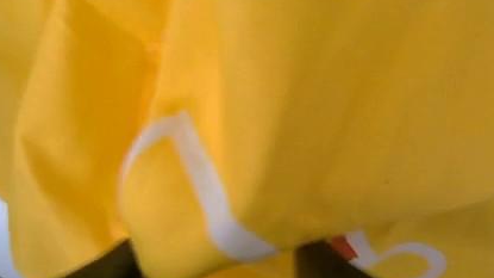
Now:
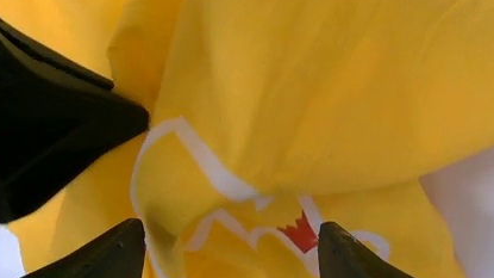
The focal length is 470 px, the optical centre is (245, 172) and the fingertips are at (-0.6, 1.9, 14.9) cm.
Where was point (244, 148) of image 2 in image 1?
[260, 185]
